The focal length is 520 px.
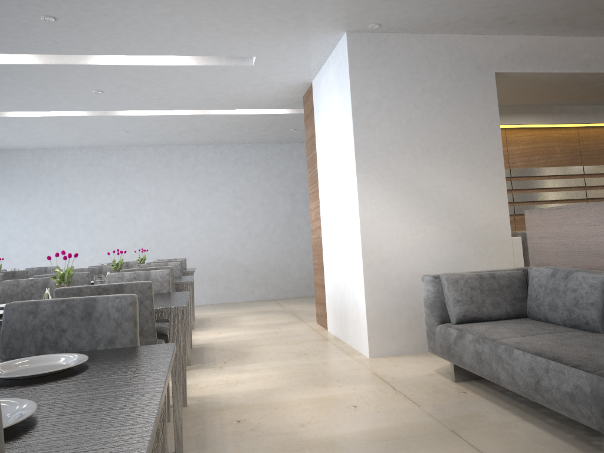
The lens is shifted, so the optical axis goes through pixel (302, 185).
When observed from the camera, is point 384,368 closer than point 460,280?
No

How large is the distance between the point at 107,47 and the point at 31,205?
458 cm

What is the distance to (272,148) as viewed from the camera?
852 centimetres

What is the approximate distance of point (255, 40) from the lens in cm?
418

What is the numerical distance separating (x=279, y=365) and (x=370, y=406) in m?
1.15

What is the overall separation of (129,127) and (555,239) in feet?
17.5

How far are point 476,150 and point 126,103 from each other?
372cm

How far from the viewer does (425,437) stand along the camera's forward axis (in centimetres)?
228

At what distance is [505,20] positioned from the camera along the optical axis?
4075 mm

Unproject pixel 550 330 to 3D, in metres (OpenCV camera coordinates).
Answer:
(1.30, 0.76, 2.73)

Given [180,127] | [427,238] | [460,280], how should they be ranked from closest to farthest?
[460,280] < [427,238] < [180,127]

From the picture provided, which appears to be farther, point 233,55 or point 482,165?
point 233,55

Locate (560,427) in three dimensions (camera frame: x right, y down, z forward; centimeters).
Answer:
(114, 107, 231)

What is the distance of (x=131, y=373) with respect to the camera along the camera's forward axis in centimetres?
108

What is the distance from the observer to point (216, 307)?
7.63 metres

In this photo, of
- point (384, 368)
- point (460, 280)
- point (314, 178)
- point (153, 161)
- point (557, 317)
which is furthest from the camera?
point (153, 161)

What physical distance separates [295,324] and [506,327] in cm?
308

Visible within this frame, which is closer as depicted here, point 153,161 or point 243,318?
point 243,318

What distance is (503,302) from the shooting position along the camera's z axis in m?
3.15

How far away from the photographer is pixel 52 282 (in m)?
3.08

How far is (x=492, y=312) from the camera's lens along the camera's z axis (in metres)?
3.11

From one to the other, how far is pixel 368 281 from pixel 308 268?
4.56 metres

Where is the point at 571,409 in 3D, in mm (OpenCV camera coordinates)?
(1052, 872, 2033)
